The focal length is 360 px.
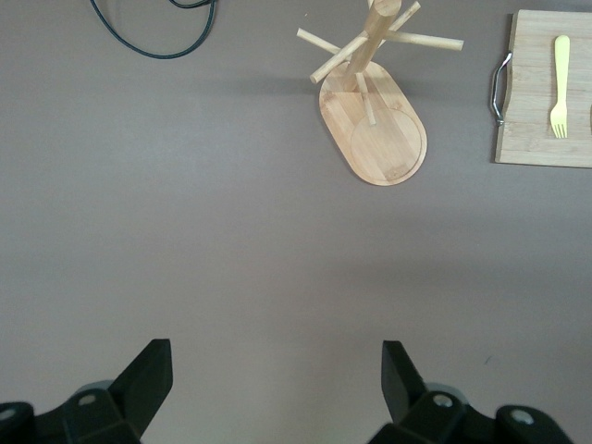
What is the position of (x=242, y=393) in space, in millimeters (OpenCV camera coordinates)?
(-106, 316, 672)

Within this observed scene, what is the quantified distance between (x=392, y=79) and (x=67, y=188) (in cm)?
59.2

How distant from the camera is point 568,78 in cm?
57.5

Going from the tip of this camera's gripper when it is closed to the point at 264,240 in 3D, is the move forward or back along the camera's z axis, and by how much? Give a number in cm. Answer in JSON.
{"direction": "forward", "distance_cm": 46.9}

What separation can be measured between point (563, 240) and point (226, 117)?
0.63 m

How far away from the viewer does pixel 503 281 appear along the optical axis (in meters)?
0.64

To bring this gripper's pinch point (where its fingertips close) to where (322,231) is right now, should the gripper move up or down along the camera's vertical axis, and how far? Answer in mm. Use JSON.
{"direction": "up", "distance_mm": 52}

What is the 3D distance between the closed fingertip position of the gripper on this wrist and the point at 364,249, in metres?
0.49

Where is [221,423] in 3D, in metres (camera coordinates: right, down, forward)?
(-0.148, 0.377, 0.681)

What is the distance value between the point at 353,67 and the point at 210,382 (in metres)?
0.59

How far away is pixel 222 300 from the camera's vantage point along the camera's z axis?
25.54 inches

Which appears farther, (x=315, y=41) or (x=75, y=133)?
(x=75, y=133)

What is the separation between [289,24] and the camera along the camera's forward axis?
23.13 inches

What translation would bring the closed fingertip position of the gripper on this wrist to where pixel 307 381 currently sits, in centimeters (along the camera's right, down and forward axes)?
(2.6, 22.8, 50.3)

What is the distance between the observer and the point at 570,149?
594 millimetres

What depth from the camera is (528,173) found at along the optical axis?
61.3 cm

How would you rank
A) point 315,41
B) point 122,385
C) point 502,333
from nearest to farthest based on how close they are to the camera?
1. point 122,385
2. point 315,41
3. point 502,333

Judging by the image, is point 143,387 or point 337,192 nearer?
point 143,387

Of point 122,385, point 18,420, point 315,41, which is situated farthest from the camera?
point 315,41

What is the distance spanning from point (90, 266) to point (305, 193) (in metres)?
0.41

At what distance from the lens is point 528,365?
658 millimetres

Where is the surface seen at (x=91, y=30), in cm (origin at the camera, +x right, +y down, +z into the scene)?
(-34.6, -32.5, 59.2)

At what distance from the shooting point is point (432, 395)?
0.356 feet

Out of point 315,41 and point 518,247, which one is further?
point 518,247

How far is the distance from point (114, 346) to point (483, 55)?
828mm

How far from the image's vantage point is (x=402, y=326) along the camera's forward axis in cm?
65.1

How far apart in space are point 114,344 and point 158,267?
174mm
